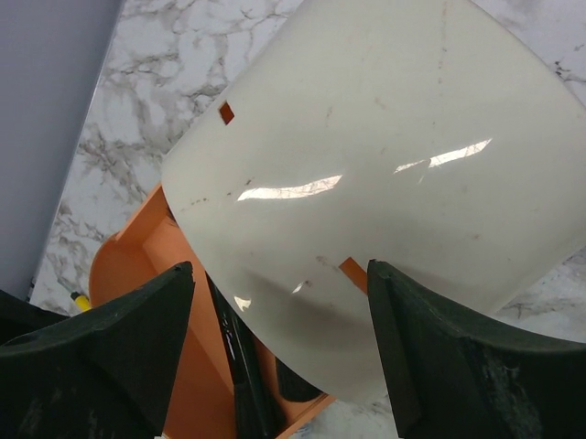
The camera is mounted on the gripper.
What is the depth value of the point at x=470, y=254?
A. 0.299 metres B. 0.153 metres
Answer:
B.
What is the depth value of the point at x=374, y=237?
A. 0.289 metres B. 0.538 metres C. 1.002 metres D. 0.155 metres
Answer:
D.
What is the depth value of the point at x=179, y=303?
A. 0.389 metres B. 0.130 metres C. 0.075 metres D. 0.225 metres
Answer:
B.
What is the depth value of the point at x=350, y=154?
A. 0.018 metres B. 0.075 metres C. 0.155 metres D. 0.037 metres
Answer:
C.
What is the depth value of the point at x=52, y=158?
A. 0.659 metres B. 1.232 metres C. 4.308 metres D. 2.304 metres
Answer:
A.
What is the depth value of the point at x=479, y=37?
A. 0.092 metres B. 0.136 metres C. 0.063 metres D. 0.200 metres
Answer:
B.
